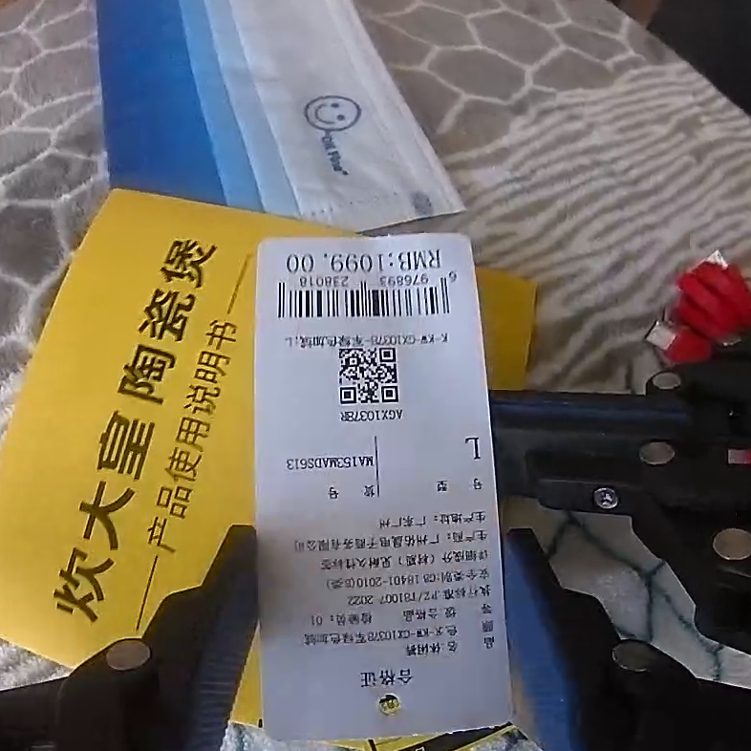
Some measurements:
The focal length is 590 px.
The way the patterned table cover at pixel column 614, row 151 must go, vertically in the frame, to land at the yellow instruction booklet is down.
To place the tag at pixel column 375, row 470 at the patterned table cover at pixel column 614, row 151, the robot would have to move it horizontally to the right in the image.
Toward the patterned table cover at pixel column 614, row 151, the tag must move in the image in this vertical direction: up.
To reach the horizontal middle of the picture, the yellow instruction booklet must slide right.
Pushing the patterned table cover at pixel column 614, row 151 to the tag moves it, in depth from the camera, closer
